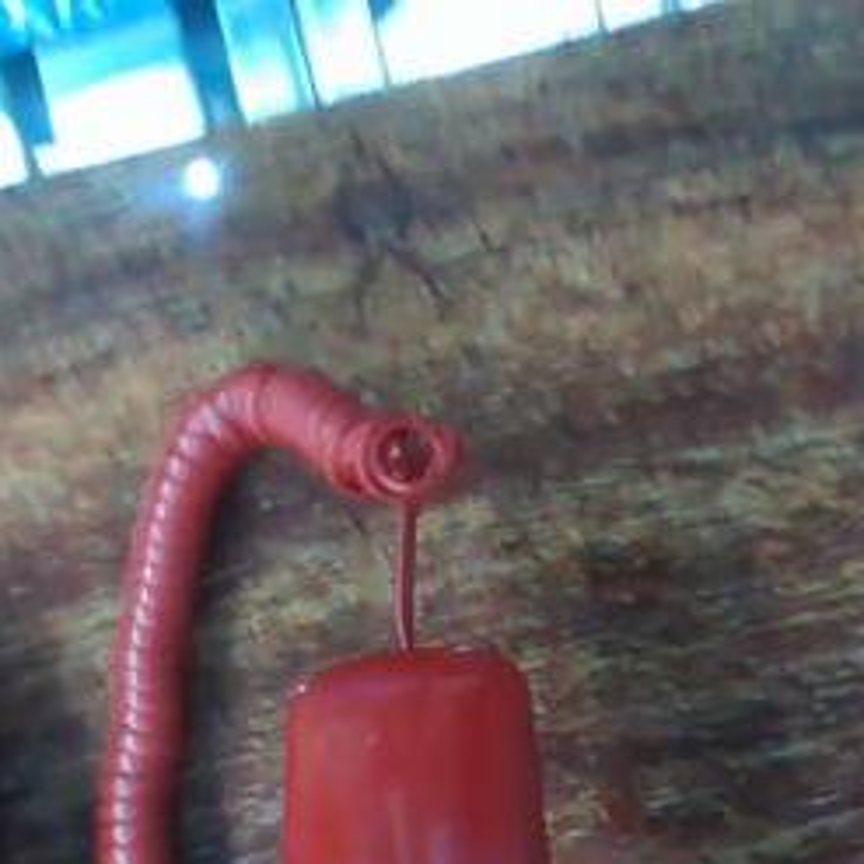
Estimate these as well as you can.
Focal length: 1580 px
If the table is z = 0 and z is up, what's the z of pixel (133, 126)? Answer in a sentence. Pixel (133, 126) is 0.0 centimeters above the table.
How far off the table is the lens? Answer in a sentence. The camera is 33.9 centimeters above the table.
